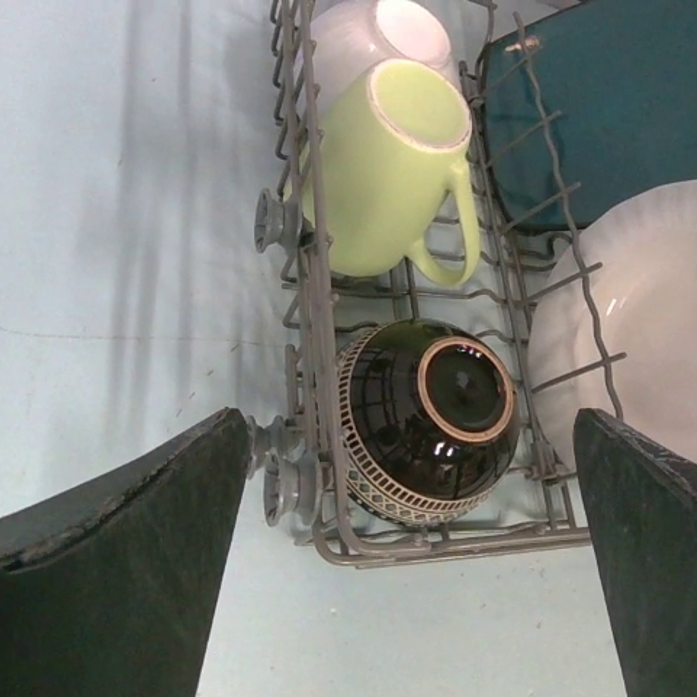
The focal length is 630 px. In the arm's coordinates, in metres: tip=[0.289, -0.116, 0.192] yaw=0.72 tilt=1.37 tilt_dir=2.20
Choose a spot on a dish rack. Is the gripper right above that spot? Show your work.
Dish rack: pixel (296, 443)
Spot straight below the gripper: (306, 505)
Offset right in the picture ≈ -0.003 m
Offset up in the picture ≈ 0.027 m
Picture right, in the arm's axes = (cos(yaw), sin(yaw)) = (cos(0.72), sin(0.72)) = (0.752, 0.659)
Picture up, in the arm's axes = (-sin(yaw), cos(yaw)) = (-0.659, 0.752)
Move = offset right × picture right + offset up × picture up = -0.003 × (0.752, 0.659) + 0.027 × (-0.659, 0.752) = (-0.020, 0.018) m
New position = tip + move = (0.289, -0.116) + (-0.020, 0.018) = (0.269, -0.098) m
Length of the move = √((-0.020)² + 0.018²) = 0.027 m
Lined up (within 0.02 m)? 0.027 ≥ 0.02, so no
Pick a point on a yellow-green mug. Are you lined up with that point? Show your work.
Yellow-green mug: pixel (395, 122)
Spot straight below the gripper: (306, 505)
Offset right in the picture ≈ 0.023 m
Offset up in the picture ≈ 0.176 m
Picture right, in the arm's axes = (cos(yaw), sin(yaw)) = (cos(0.72), sin(0.72)) = (0.752, 0.659)
Picture up, in the arm's axes = (-sin(yaw), cos(yaw)) = (-0.659, 0.752)
Move = offset right × picture right + offset up × picture up = 0.023 × (0.752, 0.659) + 0.176 × (-0.659, 0.752) = (-0.099, 0.148) m
New position = tip + move = (0.289, -0.116) + (-0.099, 0.148) = (0.190, 0.032) m
Length of the move = √((-0.099)² + 0.148²) = 0.178 m
Lined up (within 0.02 m)? 0.178 ≥ 0.02, so no
